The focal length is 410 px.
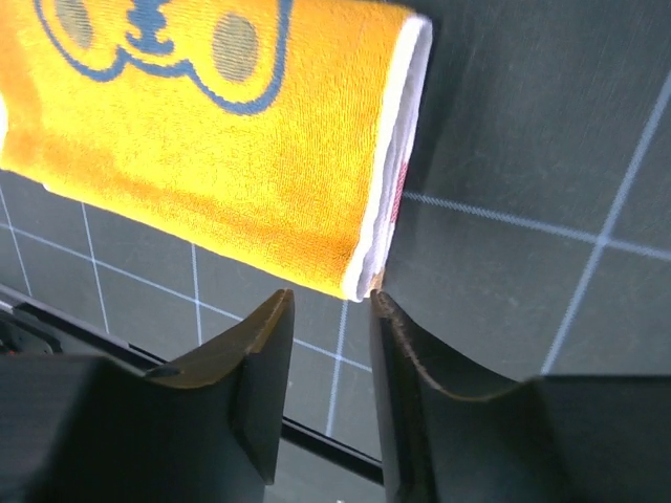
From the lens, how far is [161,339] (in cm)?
32.0

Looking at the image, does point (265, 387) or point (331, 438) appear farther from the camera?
point (331, 438)

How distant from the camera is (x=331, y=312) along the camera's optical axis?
0.773 ft

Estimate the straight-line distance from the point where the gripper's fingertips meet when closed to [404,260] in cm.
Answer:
6.6

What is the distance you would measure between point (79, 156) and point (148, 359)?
176 mm

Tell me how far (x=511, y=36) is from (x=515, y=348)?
13.5 centimetres

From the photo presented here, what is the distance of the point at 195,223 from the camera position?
0.725ft

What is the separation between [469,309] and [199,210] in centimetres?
14.8

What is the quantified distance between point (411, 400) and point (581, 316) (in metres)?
0.14

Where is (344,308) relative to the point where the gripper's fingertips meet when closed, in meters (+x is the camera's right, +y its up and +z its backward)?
(0.007, -0.014, -0.081)

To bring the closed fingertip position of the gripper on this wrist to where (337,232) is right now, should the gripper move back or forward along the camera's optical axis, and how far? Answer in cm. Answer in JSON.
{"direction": "forward", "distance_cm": 3.8}

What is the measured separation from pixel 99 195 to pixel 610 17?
0.864 ft

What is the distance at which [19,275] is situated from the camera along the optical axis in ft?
1.25

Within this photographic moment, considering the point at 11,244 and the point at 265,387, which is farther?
the point at 11,244

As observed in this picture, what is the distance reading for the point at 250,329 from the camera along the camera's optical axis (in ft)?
0.34

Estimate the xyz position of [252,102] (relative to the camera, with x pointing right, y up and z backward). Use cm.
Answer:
(-3.7, 6.5, -17.9)

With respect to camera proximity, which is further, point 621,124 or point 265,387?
point 621,124

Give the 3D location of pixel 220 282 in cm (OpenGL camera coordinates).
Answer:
(-7.5, -2.0, -26.6)

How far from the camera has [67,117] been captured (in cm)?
24.0

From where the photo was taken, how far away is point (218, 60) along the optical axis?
0.17 meters

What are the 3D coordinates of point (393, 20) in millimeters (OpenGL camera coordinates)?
(19, 79, -139)

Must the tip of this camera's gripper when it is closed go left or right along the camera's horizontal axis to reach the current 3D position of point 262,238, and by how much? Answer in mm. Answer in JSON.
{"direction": "left", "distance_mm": 34}

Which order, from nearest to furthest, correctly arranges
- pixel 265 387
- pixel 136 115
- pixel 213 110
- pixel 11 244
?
pixel 265 387 < pixel 213 110 < pixel 136 115 < pixel 11 244

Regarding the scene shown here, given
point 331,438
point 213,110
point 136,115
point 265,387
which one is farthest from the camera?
point 331,438

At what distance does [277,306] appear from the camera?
123 mm

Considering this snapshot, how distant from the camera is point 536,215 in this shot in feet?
0.55

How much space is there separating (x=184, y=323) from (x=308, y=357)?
105 millimetres
